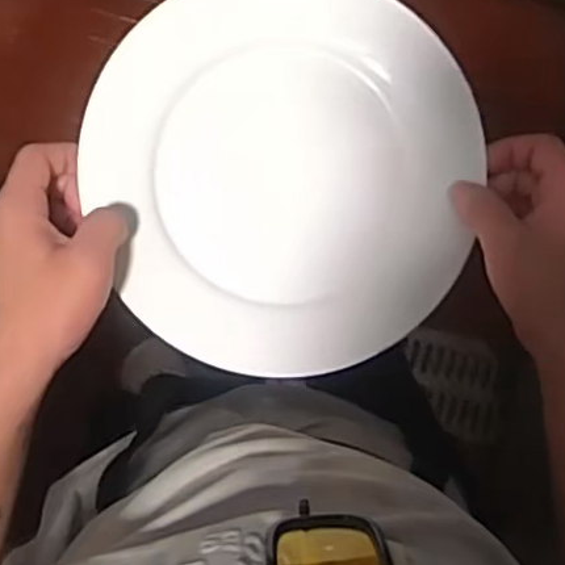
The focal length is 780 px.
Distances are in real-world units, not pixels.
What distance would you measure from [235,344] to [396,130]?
169 mm

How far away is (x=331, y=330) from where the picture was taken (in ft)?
1.657

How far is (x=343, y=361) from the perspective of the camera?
50.1 cm

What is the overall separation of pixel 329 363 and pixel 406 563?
196 mm

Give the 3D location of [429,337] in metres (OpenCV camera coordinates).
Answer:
(0.213, 0.081, 1.159)

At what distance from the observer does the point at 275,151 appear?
51.1 centimetres

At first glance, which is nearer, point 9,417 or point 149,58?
point 9,417

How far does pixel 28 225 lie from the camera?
42.7 centimetres

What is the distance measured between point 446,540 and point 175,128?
294 millimetres

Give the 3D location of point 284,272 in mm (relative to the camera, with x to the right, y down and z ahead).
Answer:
(1, -6, 511)

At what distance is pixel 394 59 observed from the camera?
498 millimetres

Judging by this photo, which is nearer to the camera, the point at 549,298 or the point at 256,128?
the point at 549,298

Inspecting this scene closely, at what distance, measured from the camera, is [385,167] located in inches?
20.01

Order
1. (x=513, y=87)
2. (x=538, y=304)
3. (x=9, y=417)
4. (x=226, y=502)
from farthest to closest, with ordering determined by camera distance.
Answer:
(x=513, y=87) > (x=538, y=304) > (x=9, y=417) > (x=226, y=502)

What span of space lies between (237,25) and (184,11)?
0.110 feet

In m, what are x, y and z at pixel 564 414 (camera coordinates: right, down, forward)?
(0.165, 0.078, 0.466)

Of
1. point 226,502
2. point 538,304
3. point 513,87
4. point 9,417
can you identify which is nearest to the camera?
point 226,502

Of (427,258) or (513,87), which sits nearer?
(427,258)

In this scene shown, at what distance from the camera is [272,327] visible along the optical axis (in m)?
0.503

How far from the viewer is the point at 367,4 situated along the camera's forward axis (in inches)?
19.47

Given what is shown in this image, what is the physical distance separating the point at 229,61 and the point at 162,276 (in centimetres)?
14.1

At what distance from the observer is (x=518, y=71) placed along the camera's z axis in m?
1.310

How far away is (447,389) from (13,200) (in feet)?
2.739
